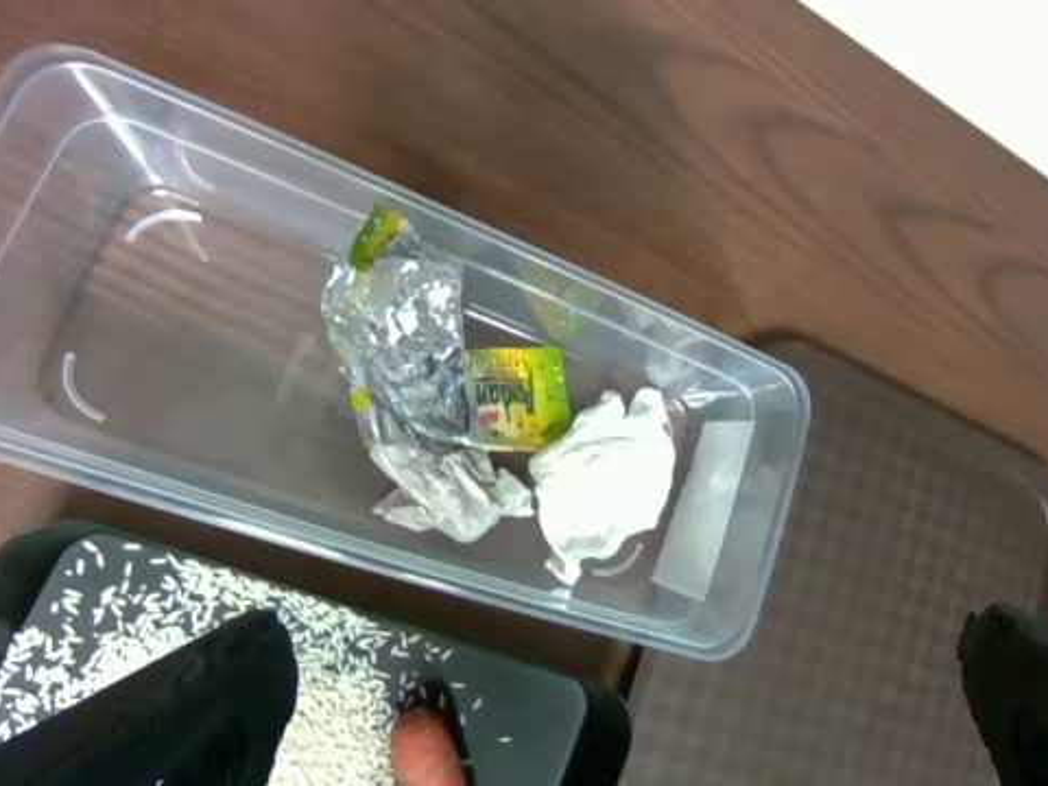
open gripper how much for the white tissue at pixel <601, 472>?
~6.3 centimeters
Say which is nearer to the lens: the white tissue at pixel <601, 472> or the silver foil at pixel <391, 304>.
The silver foil
